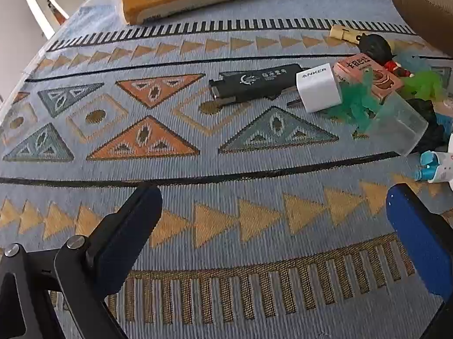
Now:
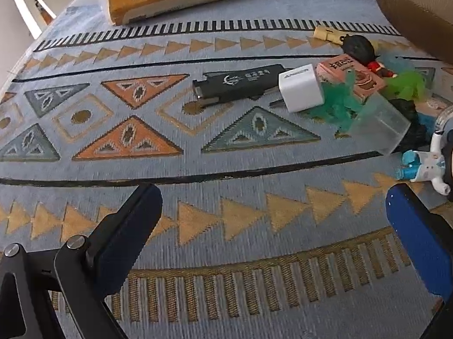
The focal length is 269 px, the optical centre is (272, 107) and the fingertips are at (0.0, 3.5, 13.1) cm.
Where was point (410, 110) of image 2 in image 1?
[428, 111]
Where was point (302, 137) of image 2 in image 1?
[319, 138]
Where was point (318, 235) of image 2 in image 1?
[336, 237]
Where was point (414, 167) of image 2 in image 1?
[432, 168]
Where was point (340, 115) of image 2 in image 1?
[358, 115]
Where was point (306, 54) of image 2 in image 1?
[322, 53]
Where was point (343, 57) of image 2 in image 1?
[360, 57]
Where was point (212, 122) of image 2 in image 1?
[229, 122]
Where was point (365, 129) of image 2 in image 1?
[383, 129]
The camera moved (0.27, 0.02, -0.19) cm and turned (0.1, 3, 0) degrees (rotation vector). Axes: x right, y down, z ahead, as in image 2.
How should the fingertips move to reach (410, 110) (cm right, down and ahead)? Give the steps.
In image 1: (428, 111)
Lens distortion: too large to triangulate
Depth ≈ 19.3 cm
Right of the camera ≈ 11.0 cm
Down from the camera ≈ 0.3 cm
Offset = (right, down, depth) - fingertips = (11.0, 0.3, 19.3) - (0.0, 3.5, 13.1) = (11.0, -3.2, 6.2) cm
Between the fingers? no
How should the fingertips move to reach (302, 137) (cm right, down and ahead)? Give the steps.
In image 1: (319, 138)
Lens distortion: small
Corrected for the turn = (319, 138) rotated by (-0.1, -3, 0) degrees = (305, 138)
Shift in x = 305 - 302 = 3 px, too small to triangulate
Depth ≈ 19.8 cm
Right of the camera = (x - centre x) * depth / focal length = (302 - 272) * 19.8 / 269 = 2.2 cm
Down from the camera = (y - centre y) * depth / focal length = (137 - 107) * 19.8 / 269 = 2.2 cm
Offset = (right, down, depth) - fingertips = (2.2, 2.2, 19.8) - (0.0, 3.5, 13.1) = (2.2, -1.3, 6.7) cm
Between the fingers? no
